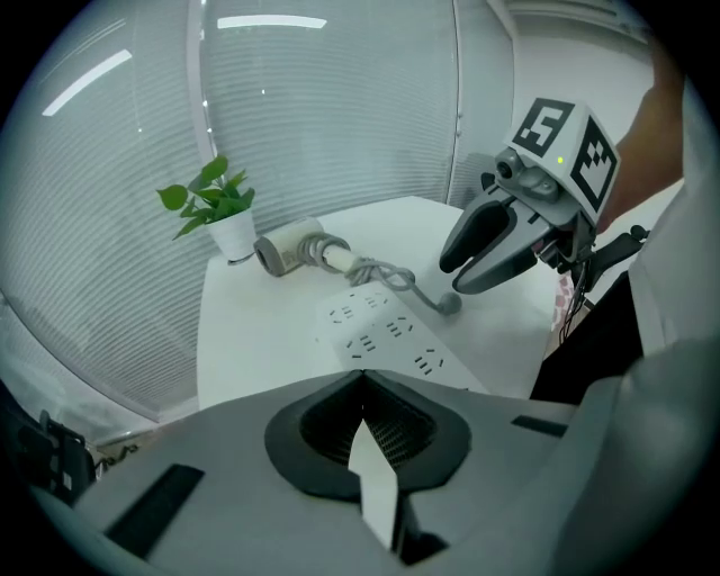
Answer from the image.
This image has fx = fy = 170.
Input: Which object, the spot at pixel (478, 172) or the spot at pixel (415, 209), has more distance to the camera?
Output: the spot at pixel (478, 172)
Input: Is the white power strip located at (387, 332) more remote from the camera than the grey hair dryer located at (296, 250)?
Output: no
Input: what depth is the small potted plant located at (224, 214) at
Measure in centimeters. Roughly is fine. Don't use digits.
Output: twenty-seven centimetres
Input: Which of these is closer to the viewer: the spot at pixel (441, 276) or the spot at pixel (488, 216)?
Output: the spot at pixel (488, 216)
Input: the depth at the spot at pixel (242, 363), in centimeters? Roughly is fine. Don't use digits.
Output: sixteen centimetres
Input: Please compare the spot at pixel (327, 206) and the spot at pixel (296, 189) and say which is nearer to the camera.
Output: the spot at pixel (296, 189)
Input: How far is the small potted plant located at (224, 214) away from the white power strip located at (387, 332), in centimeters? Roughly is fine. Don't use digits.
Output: thirty-six centimetres
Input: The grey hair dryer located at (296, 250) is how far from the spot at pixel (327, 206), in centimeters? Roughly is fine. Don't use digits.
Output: thirty-five centimetres
